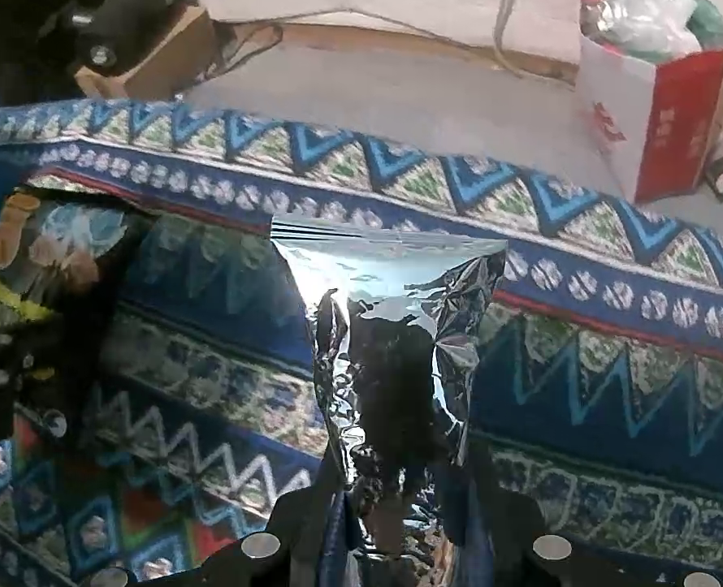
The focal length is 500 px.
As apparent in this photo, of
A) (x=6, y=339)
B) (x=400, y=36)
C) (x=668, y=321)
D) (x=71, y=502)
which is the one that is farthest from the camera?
(x=400, y=36)

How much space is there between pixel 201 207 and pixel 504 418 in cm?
16.1

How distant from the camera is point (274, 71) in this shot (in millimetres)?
834

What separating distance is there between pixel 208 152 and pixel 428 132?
54.4 centimetres

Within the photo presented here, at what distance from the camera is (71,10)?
69.7 cm

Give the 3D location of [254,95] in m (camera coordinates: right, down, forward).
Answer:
(-0.191, -0.346, 0.817)

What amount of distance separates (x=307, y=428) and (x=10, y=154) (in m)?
0.292

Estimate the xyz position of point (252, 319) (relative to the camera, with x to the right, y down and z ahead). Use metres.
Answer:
(-0.046, 0.010, 0.207)

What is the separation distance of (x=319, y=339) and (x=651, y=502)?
0.458 ft

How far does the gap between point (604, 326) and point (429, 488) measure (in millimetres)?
112

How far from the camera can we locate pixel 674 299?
16.2 centimetres

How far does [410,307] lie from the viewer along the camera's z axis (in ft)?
0.326

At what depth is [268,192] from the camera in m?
0.215

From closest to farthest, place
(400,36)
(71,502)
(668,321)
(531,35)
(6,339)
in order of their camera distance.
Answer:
(6,339) < (668,321) < (71,502) < (531,35) < (400,36)

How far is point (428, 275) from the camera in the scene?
4.07 inches

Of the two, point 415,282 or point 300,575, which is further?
point 415,282

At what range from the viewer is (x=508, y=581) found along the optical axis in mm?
65

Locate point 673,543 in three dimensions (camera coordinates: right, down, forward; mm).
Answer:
(115, 93, 143)

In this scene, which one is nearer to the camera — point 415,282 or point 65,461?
point 415,282

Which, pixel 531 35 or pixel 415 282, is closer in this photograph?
pixel 415 282

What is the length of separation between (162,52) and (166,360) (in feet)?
2.596

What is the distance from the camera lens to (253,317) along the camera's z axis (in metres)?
0.207

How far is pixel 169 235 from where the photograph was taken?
22.5 cm
